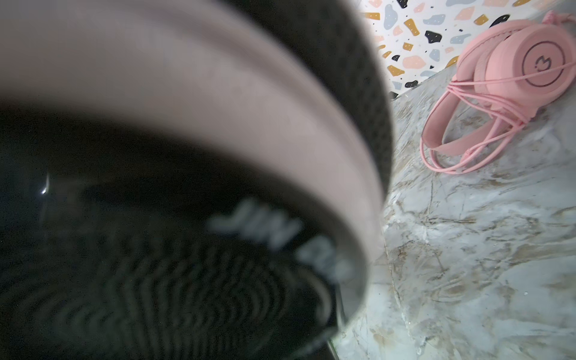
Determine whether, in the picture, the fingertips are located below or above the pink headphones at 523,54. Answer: Below
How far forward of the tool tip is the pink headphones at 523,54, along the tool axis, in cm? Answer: 23.2
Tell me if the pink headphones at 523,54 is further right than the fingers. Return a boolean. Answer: True
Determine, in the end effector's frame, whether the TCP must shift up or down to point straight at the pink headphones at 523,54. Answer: up
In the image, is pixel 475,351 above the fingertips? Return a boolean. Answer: False
